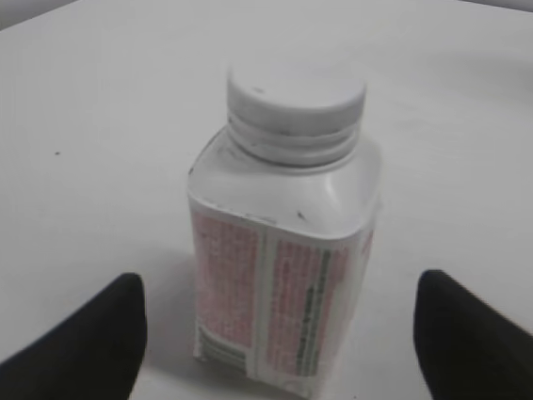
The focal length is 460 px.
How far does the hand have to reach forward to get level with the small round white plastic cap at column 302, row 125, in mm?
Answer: 23mm or so.
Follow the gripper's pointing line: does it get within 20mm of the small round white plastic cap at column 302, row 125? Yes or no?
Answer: No
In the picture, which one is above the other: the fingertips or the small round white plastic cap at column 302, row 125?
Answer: In the picture, the small round white plastic cap at column 302, row 125 is above the fingertips.
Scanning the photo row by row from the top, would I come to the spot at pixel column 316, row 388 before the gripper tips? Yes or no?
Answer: No.
